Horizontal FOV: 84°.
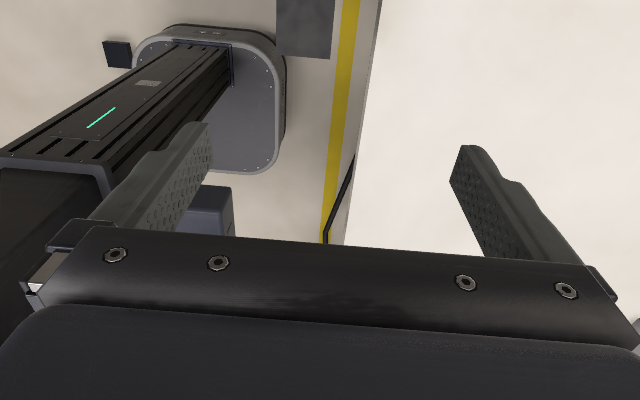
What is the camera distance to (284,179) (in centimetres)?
165.1

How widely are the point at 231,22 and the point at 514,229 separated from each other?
4.528 ft

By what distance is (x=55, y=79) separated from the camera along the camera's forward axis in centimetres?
141.7

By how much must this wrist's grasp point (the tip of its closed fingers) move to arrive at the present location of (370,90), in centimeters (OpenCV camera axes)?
(7.1, -14.6, 37.9)

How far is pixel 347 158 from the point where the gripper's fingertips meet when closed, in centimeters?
142.6

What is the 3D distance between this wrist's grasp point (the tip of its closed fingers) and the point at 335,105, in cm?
132.0

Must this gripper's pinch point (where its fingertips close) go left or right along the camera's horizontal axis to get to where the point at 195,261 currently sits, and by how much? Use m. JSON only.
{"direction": "left", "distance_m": 0.031}

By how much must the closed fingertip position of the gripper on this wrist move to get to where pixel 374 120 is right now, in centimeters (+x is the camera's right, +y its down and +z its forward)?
(8.1, -10.6, 40.7)

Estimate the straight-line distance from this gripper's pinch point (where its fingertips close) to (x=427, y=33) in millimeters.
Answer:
416

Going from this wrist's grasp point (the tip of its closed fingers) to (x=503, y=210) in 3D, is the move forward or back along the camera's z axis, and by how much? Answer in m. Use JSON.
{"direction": "back", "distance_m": 0.044}

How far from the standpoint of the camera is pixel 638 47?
49.2 centimetres

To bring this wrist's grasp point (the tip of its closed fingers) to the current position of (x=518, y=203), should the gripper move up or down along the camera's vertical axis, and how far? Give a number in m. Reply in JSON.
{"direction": "down", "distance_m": 0.023}

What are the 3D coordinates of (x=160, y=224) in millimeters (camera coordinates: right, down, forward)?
(-51, 8, 113)

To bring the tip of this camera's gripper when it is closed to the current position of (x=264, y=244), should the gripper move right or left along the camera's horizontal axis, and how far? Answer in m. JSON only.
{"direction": "left", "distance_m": 0.018}

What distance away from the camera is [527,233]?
10.9 centimetres

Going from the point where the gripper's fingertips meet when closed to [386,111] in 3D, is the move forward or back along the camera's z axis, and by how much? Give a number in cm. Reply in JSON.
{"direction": "forward", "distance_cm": 39.7}

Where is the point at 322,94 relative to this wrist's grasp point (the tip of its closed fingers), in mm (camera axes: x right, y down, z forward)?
(4, -398, 1248)

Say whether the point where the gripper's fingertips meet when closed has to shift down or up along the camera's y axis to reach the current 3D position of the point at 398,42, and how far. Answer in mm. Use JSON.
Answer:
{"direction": "up", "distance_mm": 200}

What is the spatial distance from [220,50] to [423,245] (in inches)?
31.49

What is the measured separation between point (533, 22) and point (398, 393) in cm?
57.5
